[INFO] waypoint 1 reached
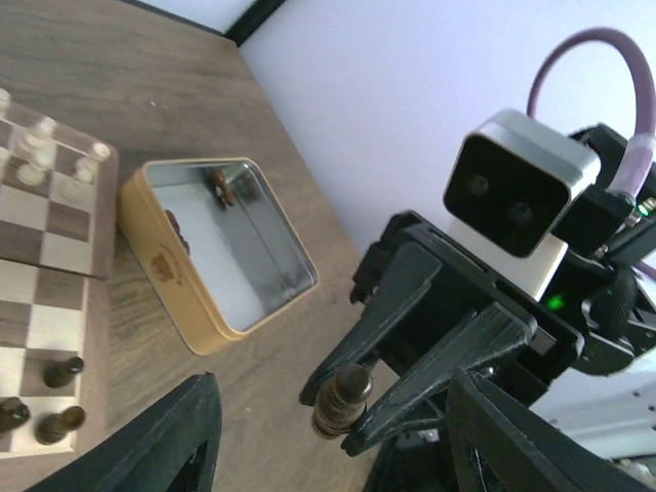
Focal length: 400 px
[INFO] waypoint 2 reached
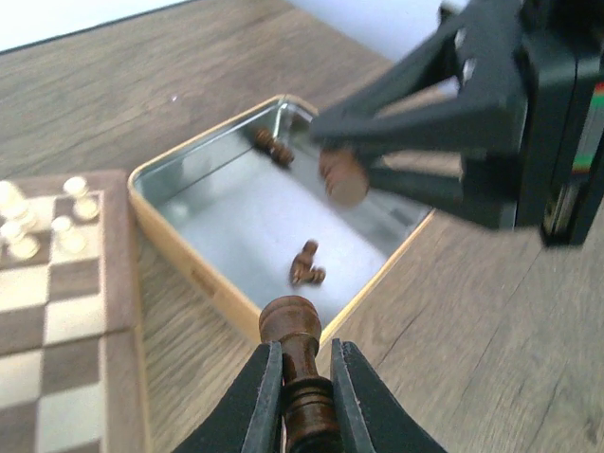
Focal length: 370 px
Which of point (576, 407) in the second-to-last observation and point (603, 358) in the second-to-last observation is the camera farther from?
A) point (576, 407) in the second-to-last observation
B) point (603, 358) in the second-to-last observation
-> A)
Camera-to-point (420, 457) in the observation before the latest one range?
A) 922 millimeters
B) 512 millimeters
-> B)
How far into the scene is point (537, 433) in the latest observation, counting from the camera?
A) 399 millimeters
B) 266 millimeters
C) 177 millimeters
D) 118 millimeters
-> B)
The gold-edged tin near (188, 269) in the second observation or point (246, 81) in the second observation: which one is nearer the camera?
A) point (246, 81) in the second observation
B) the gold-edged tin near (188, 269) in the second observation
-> B)
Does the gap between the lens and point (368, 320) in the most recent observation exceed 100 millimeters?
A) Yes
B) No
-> A)
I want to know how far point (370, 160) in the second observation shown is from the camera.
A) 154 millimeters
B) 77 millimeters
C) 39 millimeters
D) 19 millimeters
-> A)
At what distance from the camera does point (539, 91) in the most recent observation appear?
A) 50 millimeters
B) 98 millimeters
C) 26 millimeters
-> B)
